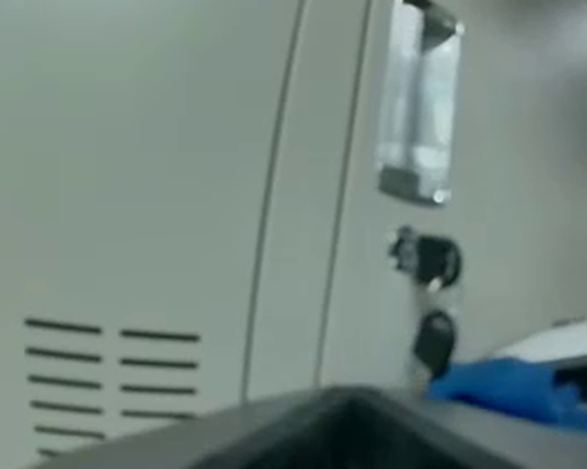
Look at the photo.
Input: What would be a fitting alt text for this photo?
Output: A blurry, tilted close-up of a pale metal cabinet with vent slots, a shiny handle and keys hanging at its lock.
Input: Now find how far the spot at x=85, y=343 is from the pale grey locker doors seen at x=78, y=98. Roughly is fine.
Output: 9 cm
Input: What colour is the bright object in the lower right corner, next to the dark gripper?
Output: Blue
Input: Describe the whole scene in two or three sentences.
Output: A pale grey metal cabinet or locker fills most of the view, with rows of dark vent slots at the lower left and a shiny handle at the upper right. Below the handle, a black-headed key sits in the lock with another hanging beneath it. A dark gripper crosses the bottom edge, with something blue at the lower right.
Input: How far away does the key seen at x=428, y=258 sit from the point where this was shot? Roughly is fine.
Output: 14 cm
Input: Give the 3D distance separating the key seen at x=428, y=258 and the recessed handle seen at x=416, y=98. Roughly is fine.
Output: 8 cm
